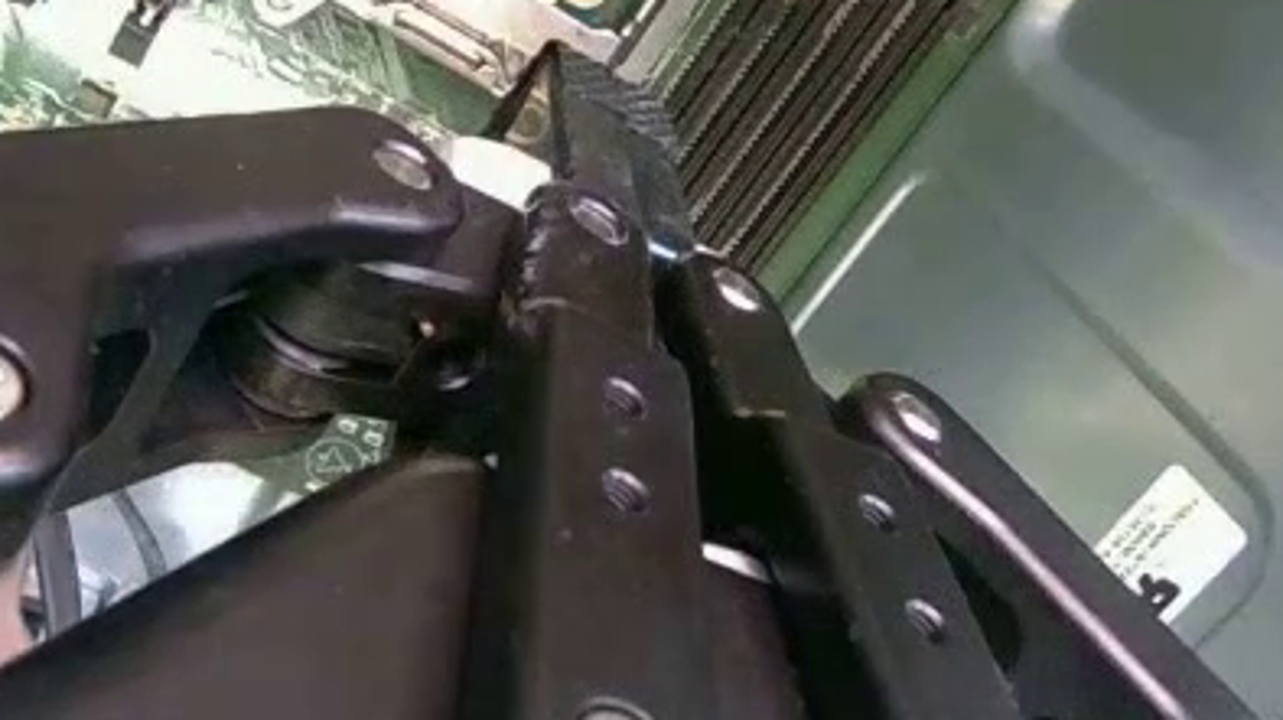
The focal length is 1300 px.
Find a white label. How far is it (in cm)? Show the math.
Position in the image: (1173, 539)
Endpoints: (1136, 506), (1212, 582)
Span in pixels = sqrt((1212 - 1136)**2 + (582 - 506)**2) = 107 px
Actual span ~ 1.4 cm
Depth = focal length * actual span / span in pixels = 1300 * 1.4 / 107 = 17.0 cm
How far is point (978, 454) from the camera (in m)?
0.122
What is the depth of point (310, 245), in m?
0.105
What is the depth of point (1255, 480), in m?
0.155
